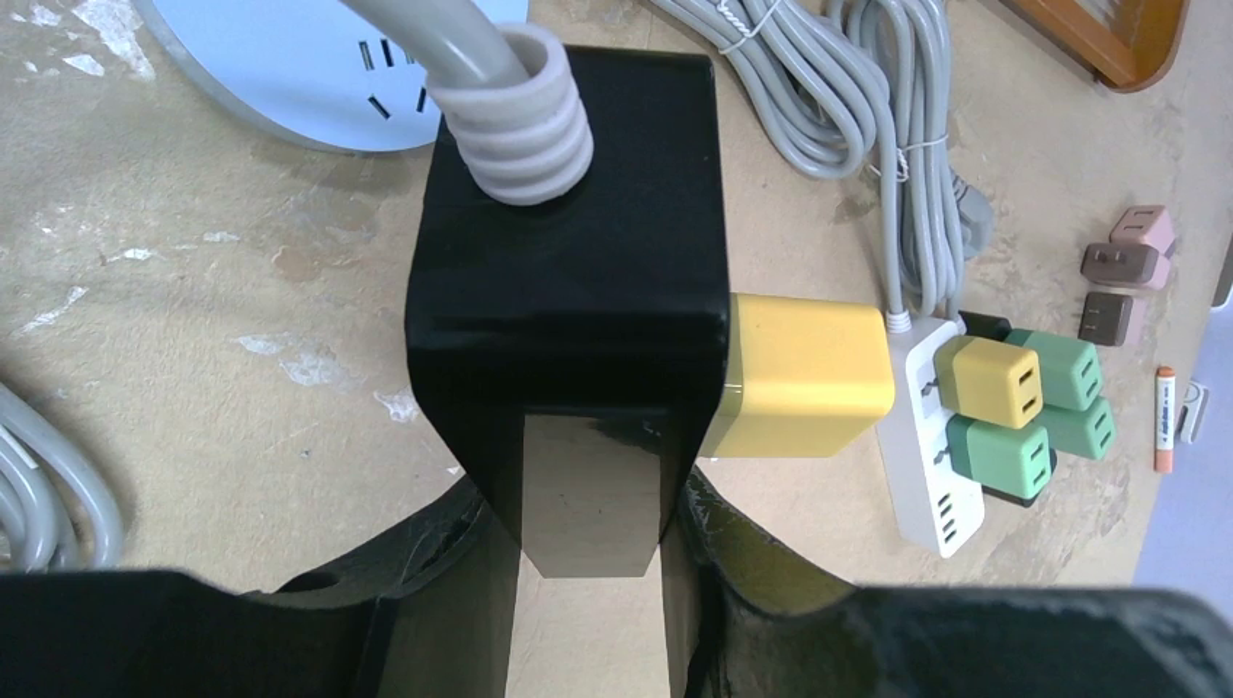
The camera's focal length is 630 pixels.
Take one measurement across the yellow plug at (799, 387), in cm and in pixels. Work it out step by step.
Physical size ≈ 3.5 cm
Endpoints: (794, 457), (806, 300)
Size in pixels = sqrt((806 - 794)^2 + (457 - 300)^2) = 157 px
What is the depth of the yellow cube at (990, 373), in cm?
35.1
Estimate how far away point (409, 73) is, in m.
0.187
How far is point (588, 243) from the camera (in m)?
0.066
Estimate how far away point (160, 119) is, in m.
0.184
